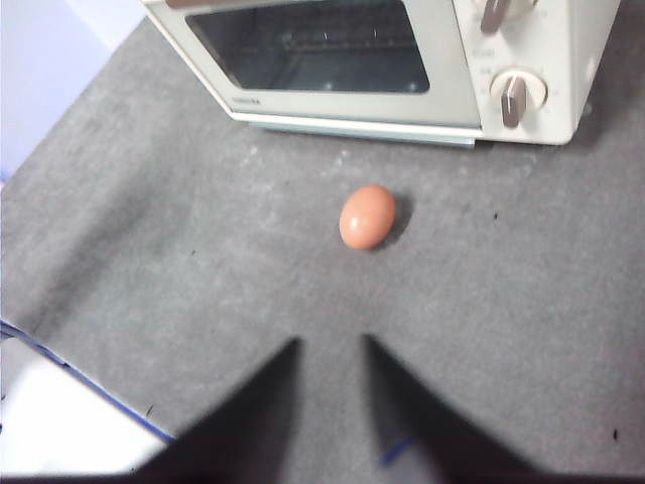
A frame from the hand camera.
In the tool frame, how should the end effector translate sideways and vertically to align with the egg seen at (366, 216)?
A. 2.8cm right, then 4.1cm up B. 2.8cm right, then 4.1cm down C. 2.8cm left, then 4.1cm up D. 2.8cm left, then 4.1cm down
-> B
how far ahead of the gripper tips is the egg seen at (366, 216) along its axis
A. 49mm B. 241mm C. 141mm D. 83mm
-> B
